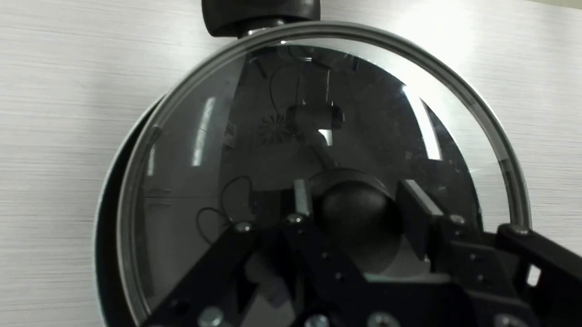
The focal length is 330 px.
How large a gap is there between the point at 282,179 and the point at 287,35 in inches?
3.57

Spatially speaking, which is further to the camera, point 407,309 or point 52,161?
point 52,161

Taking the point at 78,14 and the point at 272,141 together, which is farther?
the point at 78,14

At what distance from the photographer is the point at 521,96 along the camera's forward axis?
402 mm

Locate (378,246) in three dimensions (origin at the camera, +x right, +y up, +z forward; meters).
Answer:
(0.039, -0.038, 0.153)

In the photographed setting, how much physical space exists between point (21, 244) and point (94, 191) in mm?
66

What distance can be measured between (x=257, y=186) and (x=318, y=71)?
81 millimetres

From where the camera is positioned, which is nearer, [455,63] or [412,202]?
[412,202]

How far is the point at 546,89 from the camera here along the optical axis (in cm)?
41.1

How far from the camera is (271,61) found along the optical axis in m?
0.207

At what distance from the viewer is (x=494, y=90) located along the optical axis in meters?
0.394

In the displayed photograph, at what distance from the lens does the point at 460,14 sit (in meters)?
0.399

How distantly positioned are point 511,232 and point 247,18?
19.1 cm

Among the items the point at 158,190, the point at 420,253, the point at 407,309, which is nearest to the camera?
the point at 407,309

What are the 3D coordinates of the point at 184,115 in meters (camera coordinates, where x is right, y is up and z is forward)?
(-0.066, 0.030, 0.203)

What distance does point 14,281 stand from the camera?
0.263 metres

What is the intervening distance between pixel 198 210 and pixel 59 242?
0.515 ft

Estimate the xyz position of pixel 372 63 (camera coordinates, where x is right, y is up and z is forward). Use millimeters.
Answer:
(50, 65, 212)

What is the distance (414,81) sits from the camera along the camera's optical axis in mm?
215

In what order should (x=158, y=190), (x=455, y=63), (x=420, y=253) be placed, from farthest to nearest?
(x=455, y=63) → (x=158, y=190) → (x=420, y=253)

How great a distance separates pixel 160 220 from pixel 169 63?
17.5cm

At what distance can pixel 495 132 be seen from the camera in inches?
8.23

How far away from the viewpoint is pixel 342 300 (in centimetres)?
8.0
